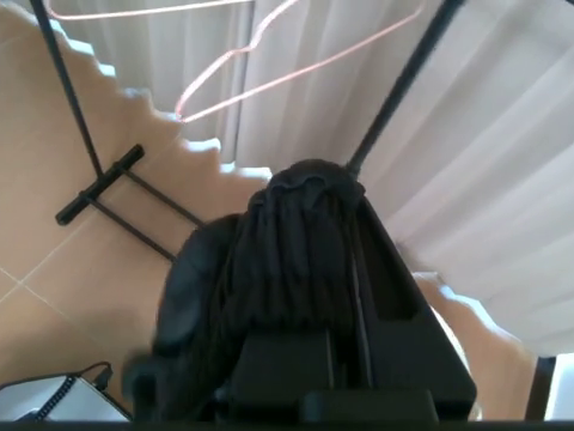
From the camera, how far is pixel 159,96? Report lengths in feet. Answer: 5.1
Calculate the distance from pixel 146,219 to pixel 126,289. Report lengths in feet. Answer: 0.9
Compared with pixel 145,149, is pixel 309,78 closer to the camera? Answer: Yes
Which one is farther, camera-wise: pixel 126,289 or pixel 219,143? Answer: pixel 219,143
